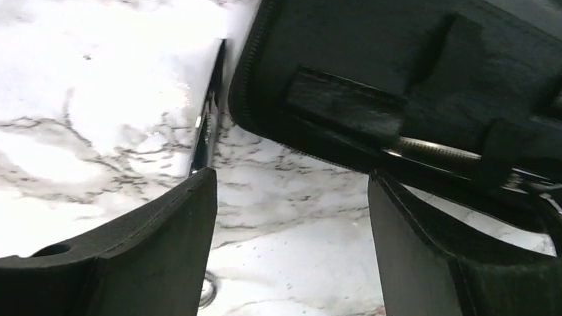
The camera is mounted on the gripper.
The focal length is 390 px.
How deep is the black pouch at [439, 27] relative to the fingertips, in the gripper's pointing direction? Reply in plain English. Moving straight along its axis, the tool tip reaches the level of the black pouch at [439, 27] after 2.4 inches.
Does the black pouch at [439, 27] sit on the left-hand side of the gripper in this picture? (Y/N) N
